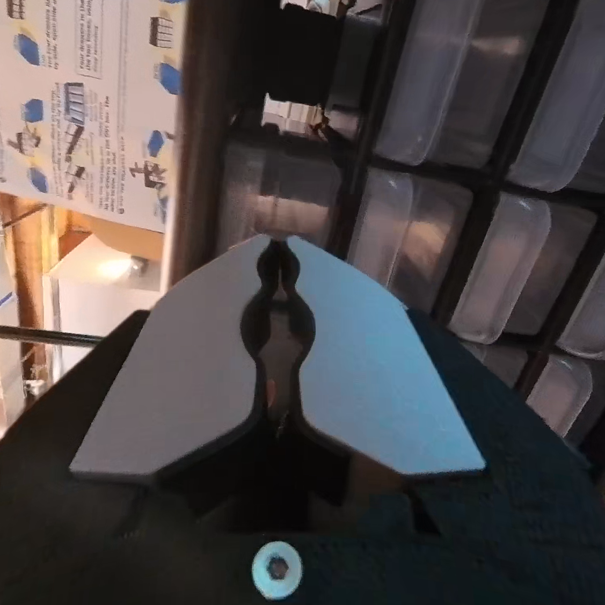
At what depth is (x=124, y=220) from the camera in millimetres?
458

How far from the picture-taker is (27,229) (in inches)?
178.61

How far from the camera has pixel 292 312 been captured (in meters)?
0.110

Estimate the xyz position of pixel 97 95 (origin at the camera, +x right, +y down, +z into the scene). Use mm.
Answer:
(-204, -206, 403)

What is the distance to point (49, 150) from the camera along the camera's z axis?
17.27 inches

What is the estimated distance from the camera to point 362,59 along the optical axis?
0.439 ft

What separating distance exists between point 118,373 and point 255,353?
34 mm

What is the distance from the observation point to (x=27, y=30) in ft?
1.272

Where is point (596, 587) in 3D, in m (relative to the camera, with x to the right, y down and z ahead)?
(0.034, 0.033, 0.056)

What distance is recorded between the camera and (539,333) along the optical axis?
181 millimetres

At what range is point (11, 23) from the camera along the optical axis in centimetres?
38.7

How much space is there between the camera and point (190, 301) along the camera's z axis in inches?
3.81

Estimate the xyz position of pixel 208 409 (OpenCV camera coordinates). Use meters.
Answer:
(-0.016, 0.018, 0.074)
